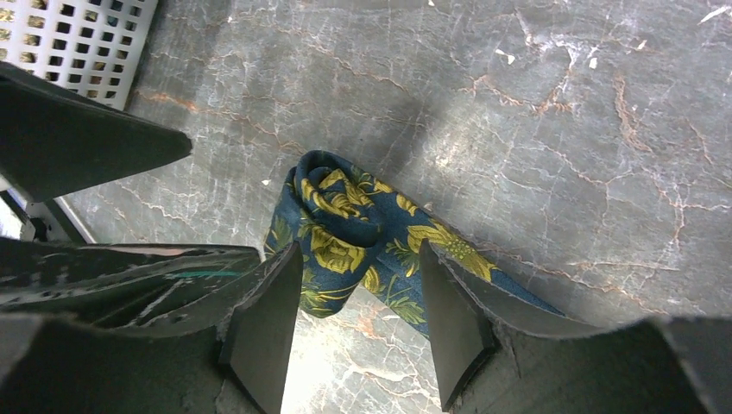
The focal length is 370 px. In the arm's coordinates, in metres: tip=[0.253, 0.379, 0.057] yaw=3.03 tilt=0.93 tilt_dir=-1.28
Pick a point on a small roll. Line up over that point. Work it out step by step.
Small roll: pixel (332, 220)
Spot straight below the gripper: (363, 249)
Error right in the image ≈ -0.011 m
Error up in the image ≈ 0.012 m
Image right, in the arm's axes = (cos(yaw), sin(yaw)) = (cos(3.03), sin(3.03)) = (-0.994, 0.111)
Image up, in the arm's axes = (-sin(yaw), cos(yaw)) = (-0.111, -0.994)
Move = error right * image right + error up * image up = -0.011 * (-0.994, 0.111) + 0.012 * (-0.111, -0.994) = (0.010, -0.013) m
Target = tip + move = (0.253, 0.379) + (0.010, -0.013) = (0.263, 0.366) m
Distance to move = sqrt(0.010^2 + (-0.013)^2) = 0.016 m
Lined up already (within 0.02 m)? 0.016 < 0.02, so yes
